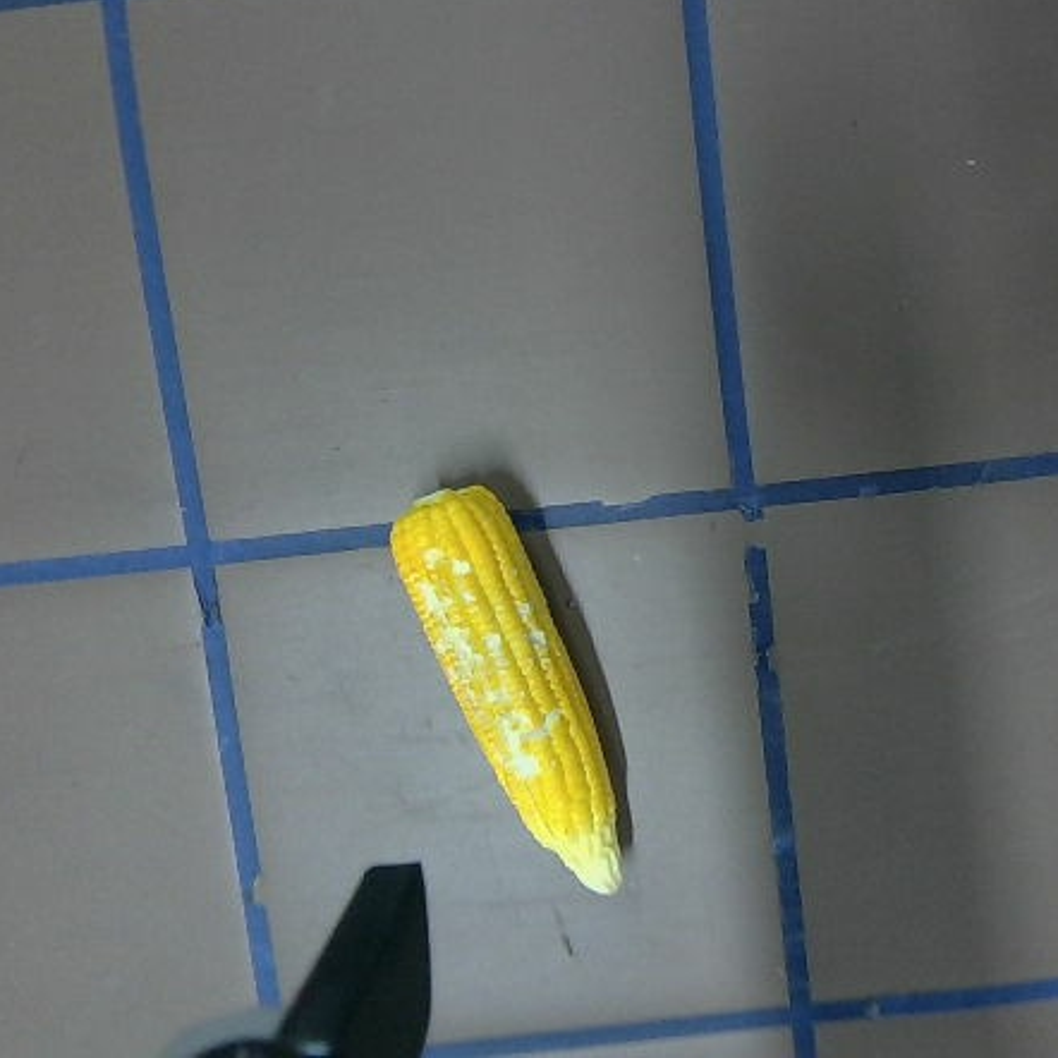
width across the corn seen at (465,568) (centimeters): 5
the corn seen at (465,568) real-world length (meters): 0.19
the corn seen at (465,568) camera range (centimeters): 44
